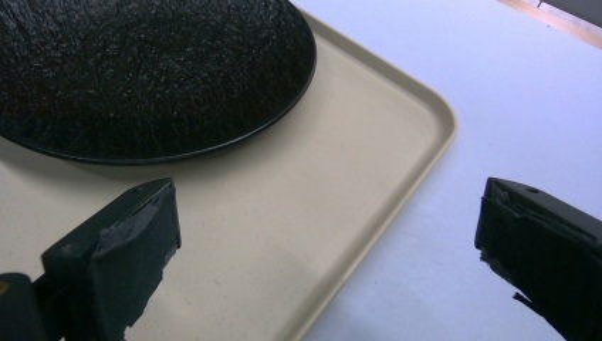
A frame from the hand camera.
What's the distance from my viewpoint to the surface at x=551, y=71, in cm? Answer: about 28.1 centimetres
What distance is the surface at x=472, y=147 from the camera at, in cm? Answer: about 21.7 centimetres
Measured from the camera, is the surface at x=249, y=130 farther than the surface at x=500, y=67? Return a boolean. Answer: false
what is distance of the surface at x=185, y=181 to the camera
Measure in cm. Answer: about 17.3 centimetres
What's the depth of the surface at x=389, y=222 in this frame, in cm? Answer: about 17.1 centimetres
More than 40 centimetres between the camera and the surface at x=249, y=203? Return a boolean. Answer: false
how far apart the surface at x=389, y=222 and the surface at x=551, y=71
Measure in cm. Answer: about 24.3 centimetres
